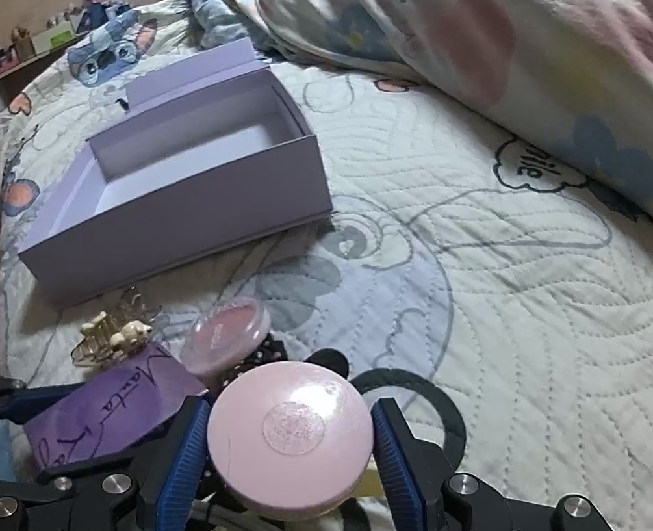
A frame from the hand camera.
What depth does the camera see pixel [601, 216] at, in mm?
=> Roughly 246 mm from the viewpoint.
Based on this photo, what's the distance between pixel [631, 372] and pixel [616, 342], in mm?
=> My estimate is 21 mm.
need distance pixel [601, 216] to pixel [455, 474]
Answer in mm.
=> Approximately 260 mm.
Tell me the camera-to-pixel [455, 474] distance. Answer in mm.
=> Roughly 76 mm from the viewpoint.
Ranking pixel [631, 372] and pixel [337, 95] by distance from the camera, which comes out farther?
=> Pixel [337, 95] lies farther out.
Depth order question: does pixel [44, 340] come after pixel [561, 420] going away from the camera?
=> yes
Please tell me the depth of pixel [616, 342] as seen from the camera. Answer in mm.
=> 179 mm, roughly.
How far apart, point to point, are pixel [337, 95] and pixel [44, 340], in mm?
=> Around 386 mm, point to point.
